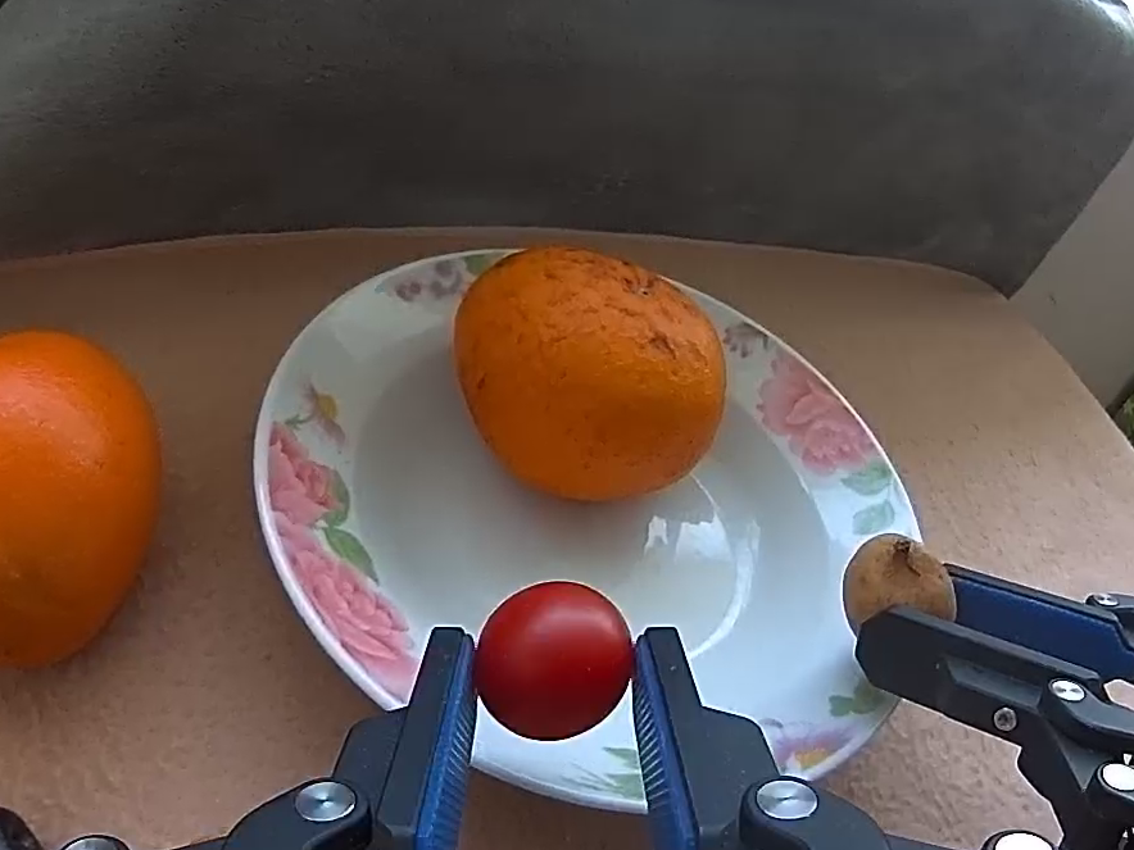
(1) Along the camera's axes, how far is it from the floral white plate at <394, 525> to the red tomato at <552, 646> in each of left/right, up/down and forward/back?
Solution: 3.8 cm right, 1.0 cm down, 7.6 cm back.
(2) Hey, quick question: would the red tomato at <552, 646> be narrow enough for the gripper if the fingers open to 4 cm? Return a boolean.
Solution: True
